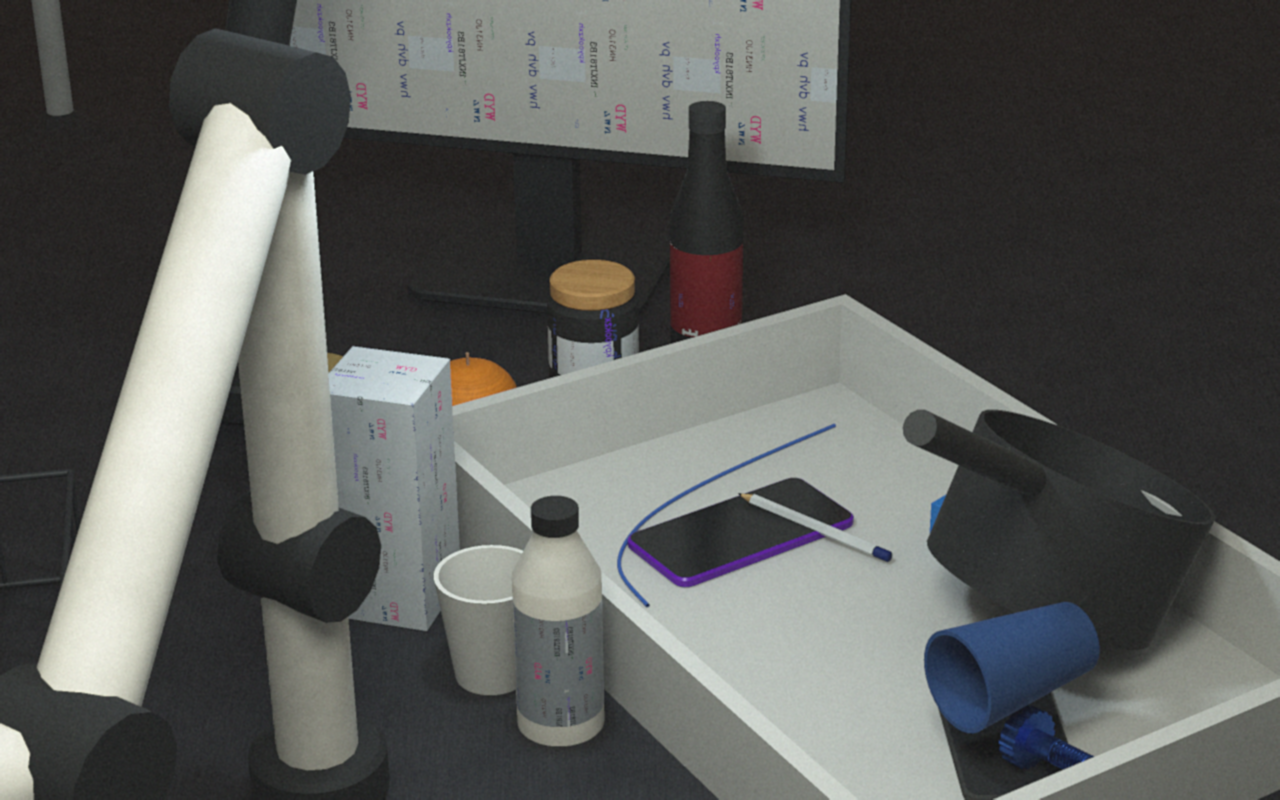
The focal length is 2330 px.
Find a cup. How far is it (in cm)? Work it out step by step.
Location: (1007, 662)
Opposite edges: (931, 694), (1087, 616)
Apparent size = √((1087 - 931)² + (694 - 616)²) = 174 px
True size ≈ 10.8 cm
Distance = focal length × true size / apparent size = 2330 × 10.8 / 174 = 144.6 cm
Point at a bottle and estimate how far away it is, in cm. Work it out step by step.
Location: (705, 234)
Opposite edges: (706, 101), (706, 333)
Apparent size = 333 - 101 = 232 px
True size ≈ 19.3 cm
Distance = focal length × true size / apparent size = 2330 × 19.3 / 232 = 193.8 cm
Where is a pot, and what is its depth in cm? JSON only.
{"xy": [1060, 522], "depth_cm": 148.6}
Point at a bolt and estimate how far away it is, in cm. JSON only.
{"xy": [1036, 741], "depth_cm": 143.2}
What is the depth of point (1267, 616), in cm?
154.6
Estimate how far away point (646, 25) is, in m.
1.99
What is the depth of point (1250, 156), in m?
2.37
